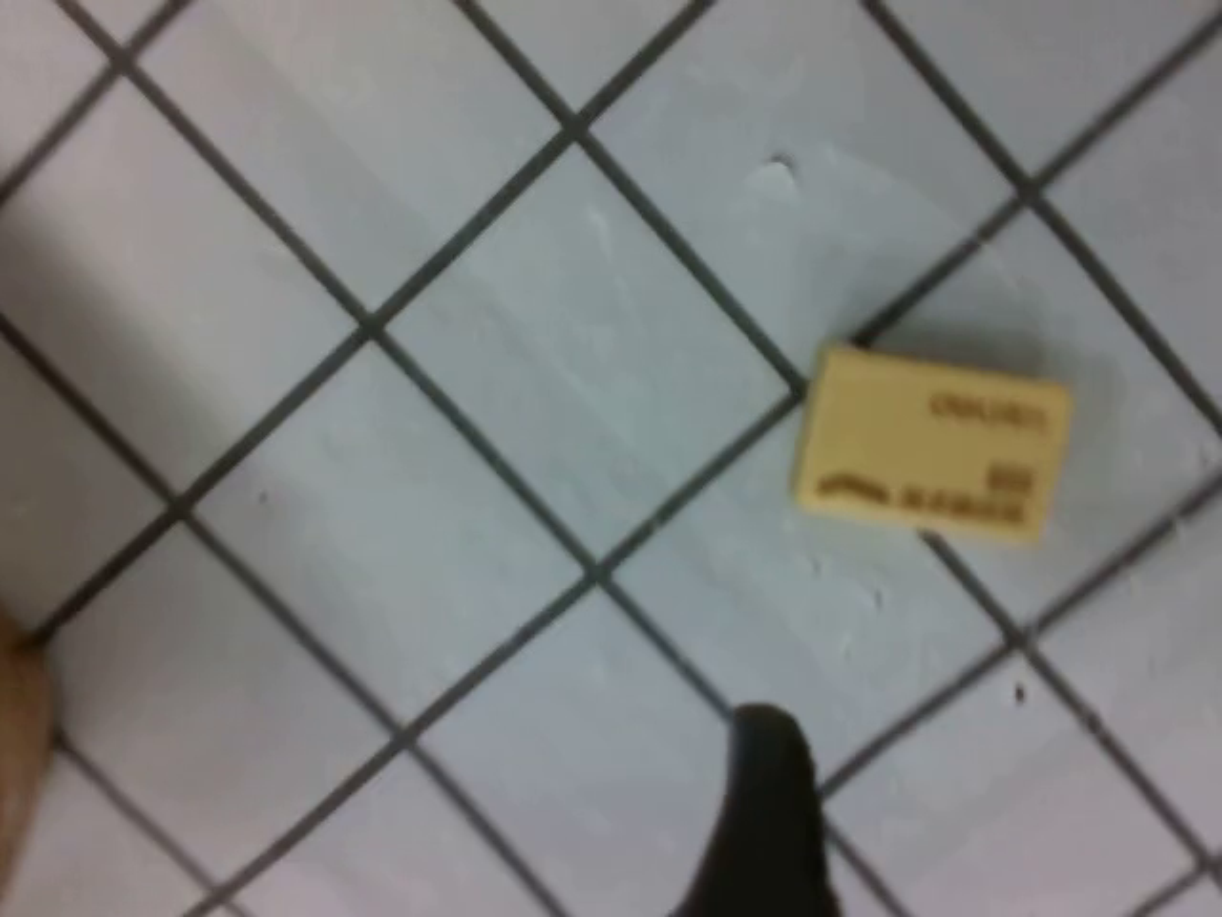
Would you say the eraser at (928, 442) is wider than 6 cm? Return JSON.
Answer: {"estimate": false}
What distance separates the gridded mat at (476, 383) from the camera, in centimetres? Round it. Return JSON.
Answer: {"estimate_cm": 18}
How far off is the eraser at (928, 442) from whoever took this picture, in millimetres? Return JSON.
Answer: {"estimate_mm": 174}
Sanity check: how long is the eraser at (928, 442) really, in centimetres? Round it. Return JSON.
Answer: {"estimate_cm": 4}
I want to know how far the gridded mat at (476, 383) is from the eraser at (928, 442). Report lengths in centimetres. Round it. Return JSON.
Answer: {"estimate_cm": 7}
